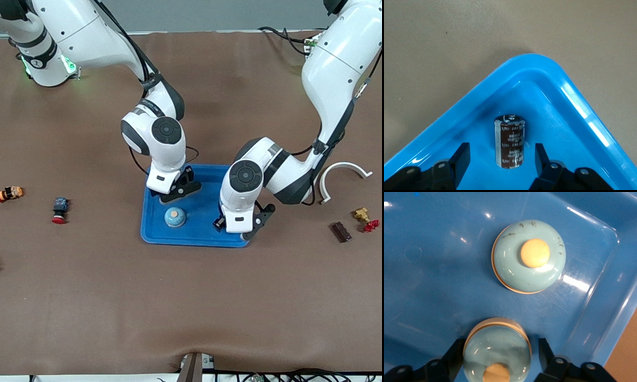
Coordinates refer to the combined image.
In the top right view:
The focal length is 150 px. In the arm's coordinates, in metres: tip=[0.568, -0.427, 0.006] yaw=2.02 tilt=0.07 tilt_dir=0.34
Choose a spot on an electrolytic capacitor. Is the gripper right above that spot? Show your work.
Electrolytic capacitor: pixel (510, 141)
Spot straight below the gripper: (502, 154)
Offset right in the picture ≈ 0.010 m
Offset up in the picture ≈ 0.024 m
Picture right, in the arm's axes = (cos(yaw), sin(yaw)) = (cos(2.02), sin(2.02)) = (-0.434, 0.901)
Picture up, in the arm's axes = (-sin(yaw), cos(yaw)) = (-0.901, -0.434)
Move = offset right × picture right + offset up × picture up = 0.010 × (-0.434, 0.901) + 0.024 × (-0.901, -0.434) = (-0.026, -0.001) m
Goal = tip + move = (0.568, -0.427) + (-0.026, -0.001) = (0.542, -0.428) m
Length of the move = √((-0.026)² + (-0.001)²) = 0.026 m
Lined up (within 0.02 m)? 0.026 ≥ 0.02, so no
